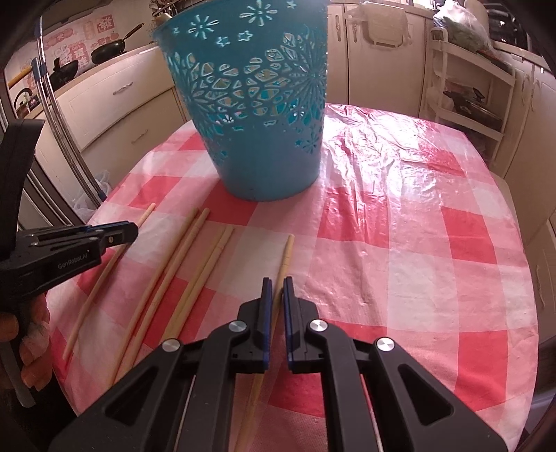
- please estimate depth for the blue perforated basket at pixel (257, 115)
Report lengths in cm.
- 11.7 cm
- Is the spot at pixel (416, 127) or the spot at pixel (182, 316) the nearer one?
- the spot at pixel (182, 316)
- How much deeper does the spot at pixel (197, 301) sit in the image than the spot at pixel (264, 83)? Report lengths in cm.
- 3.2 cm
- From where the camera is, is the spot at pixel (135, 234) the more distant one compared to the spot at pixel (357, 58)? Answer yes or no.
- no
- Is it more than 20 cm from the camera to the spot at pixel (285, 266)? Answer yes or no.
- no
